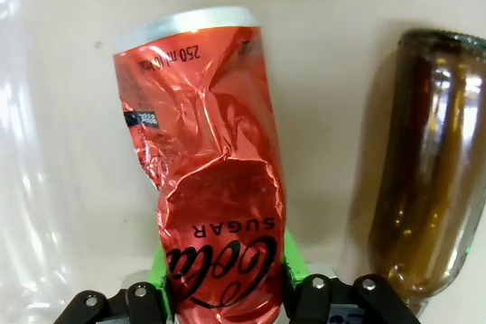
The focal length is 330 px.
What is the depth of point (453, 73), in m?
0.093
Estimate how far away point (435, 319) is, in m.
0.195
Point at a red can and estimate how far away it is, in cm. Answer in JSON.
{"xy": [191, 75], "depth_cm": 9.1}
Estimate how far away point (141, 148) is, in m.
0.104
